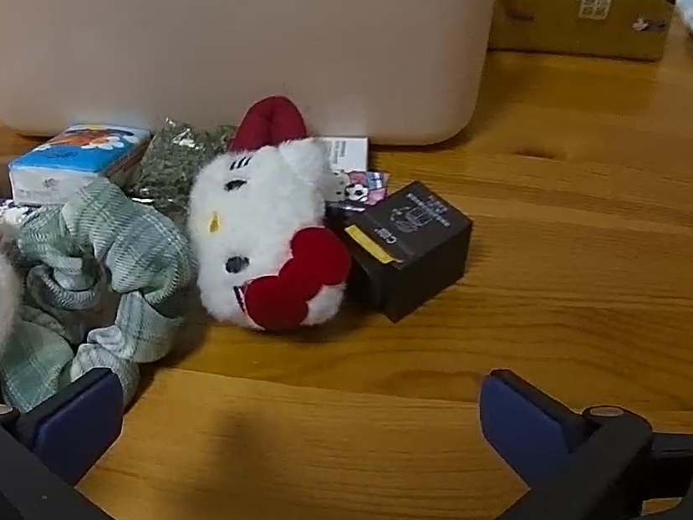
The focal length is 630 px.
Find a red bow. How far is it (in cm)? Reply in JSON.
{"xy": [275, 303], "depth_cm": 20.1}
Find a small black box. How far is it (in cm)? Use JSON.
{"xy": [410, 242], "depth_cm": 22.5}
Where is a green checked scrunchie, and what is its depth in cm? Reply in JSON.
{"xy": [89, 242], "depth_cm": 20.7}
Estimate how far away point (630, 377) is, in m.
0.21
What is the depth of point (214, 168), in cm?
22.7
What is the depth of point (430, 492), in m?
0.19
